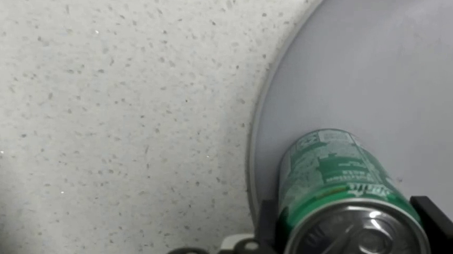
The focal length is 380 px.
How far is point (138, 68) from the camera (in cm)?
22.3
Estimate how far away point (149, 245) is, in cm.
26.9
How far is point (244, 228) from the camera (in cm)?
25.9
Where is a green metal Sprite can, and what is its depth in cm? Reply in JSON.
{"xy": [357, 243], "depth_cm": 13.9}
